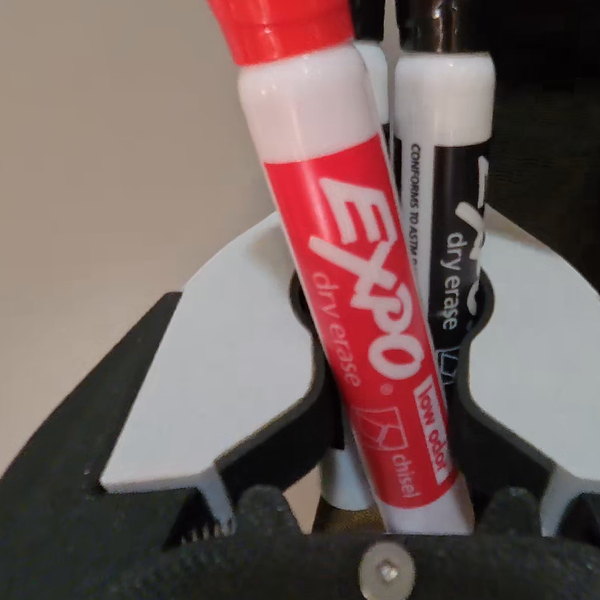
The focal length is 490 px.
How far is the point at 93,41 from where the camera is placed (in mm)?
155

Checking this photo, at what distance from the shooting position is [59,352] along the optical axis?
0.20m

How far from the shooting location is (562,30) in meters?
0.19

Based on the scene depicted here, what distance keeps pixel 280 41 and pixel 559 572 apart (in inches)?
2.55

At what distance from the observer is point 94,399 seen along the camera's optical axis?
3.29 inches

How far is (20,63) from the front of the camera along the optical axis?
16.0 cm

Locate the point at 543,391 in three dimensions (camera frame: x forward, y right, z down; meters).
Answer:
(0.071, 0.038, 0.014)

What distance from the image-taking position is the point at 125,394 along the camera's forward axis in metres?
0.08

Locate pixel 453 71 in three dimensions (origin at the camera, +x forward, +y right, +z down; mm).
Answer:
(66, 23, -34)

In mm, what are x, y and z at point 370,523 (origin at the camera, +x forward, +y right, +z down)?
(231, 37, 99)

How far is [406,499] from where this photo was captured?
9.0cm

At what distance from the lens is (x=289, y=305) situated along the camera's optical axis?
9.4cm

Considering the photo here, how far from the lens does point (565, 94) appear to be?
19.9cm
